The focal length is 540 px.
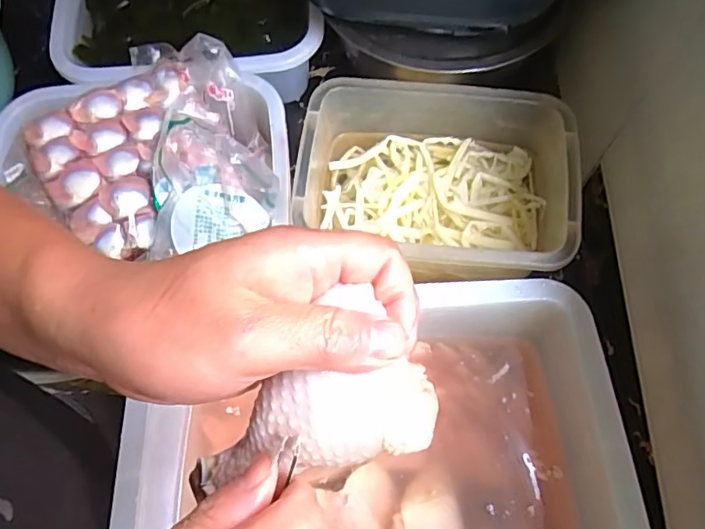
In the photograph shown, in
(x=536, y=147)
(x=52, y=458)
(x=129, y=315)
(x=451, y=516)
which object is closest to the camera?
(x=129, y=315)

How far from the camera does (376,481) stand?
1.614 ft

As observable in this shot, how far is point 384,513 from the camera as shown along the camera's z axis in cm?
48.1

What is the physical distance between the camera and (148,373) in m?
0.179

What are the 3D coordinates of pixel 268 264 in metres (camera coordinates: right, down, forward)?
(-0.030, 0.000, 0.193)

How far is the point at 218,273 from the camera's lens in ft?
0.611

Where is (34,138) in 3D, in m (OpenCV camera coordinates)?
(-0.314, -0.125, 0.537)

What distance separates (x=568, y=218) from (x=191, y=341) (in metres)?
0.384

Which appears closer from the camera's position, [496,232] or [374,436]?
[374,436]

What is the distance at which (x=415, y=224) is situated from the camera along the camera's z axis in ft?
1.818

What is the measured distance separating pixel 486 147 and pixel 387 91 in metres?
0.125

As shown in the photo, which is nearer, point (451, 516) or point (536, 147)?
point (451, 516)

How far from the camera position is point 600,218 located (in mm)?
562

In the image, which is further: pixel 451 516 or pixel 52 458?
pixel 451 516

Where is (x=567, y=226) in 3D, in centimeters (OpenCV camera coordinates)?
(18.5, -3.3, 46.9)

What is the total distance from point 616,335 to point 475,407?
0.519ft

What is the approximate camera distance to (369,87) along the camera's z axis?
1.701ft

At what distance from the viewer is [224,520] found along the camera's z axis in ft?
0.618

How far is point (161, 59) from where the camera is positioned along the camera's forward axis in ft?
1.899

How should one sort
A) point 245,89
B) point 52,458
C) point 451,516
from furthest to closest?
point 245,89, point 451,516, point 52,458

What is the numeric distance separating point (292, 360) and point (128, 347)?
0.054 metres

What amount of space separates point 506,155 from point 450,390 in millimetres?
246

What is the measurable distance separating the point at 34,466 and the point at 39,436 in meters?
0.034
